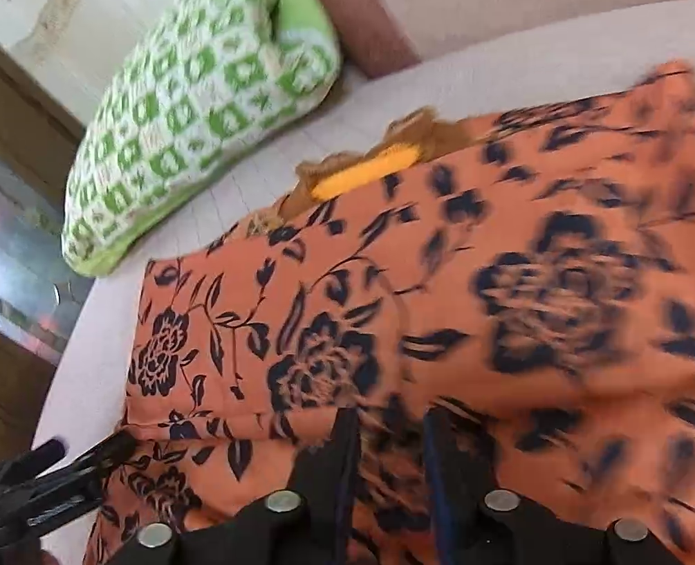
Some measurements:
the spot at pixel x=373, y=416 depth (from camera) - 18 cm
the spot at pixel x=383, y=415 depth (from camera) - 18 cm
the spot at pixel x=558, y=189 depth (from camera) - 19 cm
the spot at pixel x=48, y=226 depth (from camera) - 92 cm
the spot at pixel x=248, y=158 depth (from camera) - 52 cm
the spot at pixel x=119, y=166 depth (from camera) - 50 cm
